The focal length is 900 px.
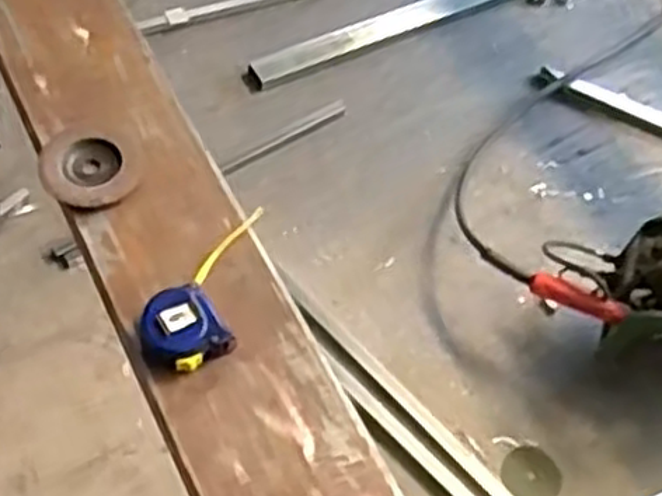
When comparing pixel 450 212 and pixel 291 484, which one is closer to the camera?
pixel 291 484

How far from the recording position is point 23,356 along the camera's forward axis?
1.433m

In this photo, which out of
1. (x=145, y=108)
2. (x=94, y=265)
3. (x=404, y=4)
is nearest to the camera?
(x=94, y=265)

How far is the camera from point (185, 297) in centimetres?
76.1

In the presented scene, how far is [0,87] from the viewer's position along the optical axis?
5.252ft

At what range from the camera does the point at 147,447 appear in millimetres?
1393

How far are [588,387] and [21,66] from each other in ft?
3.348

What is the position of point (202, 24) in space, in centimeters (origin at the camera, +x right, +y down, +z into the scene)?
(-25.9, -45.2, 179.9)

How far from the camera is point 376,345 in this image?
5.085ft

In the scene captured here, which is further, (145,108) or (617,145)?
(617,145)

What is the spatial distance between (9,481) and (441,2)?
1276 millimetres

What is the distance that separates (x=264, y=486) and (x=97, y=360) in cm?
80.7

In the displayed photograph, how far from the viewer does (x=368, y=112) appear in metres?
1.774

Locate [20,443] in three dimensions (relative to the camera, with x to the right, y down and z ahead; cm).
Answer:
(-48.1, 30.4, 137.7)

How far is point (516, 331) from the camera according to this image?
1567 mm

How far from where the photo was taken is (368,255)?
1.619 m

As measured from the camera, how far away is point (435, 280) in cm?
161.5

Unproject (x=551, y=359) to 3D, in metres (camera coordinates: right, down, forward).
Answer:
(0.370, 0.187, 1.545)

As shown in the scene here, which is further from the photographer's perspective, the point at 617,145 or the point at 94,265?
the point at 617,145

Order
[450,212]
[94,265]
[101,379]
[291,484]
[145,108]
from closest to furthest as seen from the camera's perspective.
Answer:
[291,484], [94,265], [145,108], [101,379], [450,212]

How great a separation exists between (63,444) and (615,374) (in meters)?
0.874

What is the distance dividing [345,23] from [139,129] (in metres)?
1.039

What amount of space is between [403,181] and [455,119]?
0.609 ft
